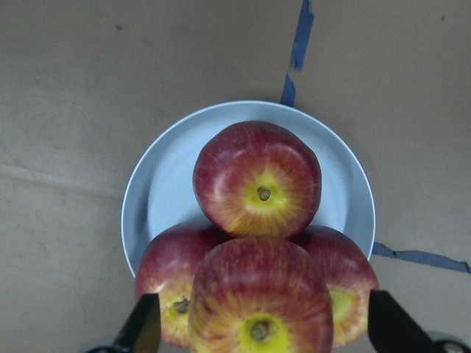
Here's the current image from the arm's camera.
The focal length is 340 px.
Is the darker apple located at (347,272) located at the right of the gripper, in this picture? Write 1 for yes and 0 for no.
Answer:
1
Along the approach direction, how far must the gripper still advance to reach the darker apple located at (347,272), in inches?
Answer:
For the fingertips to be even with the darker apple located at (347,272), the arm must advance 1.6 in.
